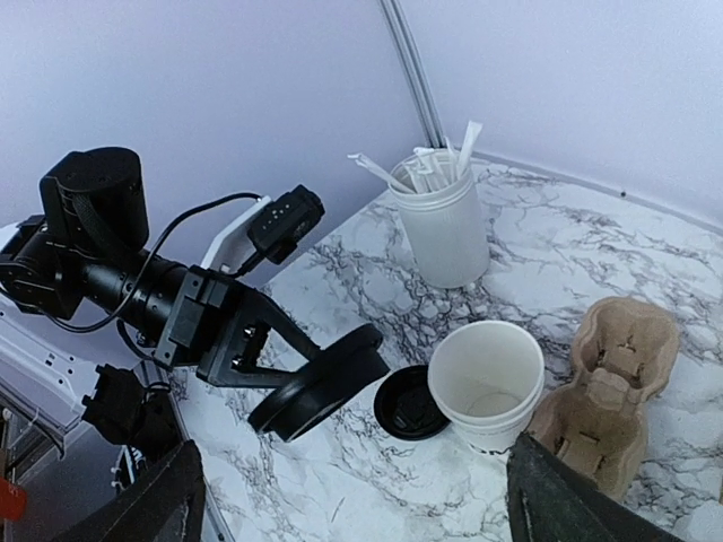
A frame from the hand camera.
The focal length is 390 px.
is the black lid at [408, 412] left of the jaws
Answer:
Nope
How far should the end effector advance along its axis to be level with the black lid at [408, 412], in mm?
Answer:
226 mm
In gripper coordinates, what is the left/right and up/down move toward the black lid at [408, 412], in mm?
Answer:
Right: 60 mm / down: 225 mm
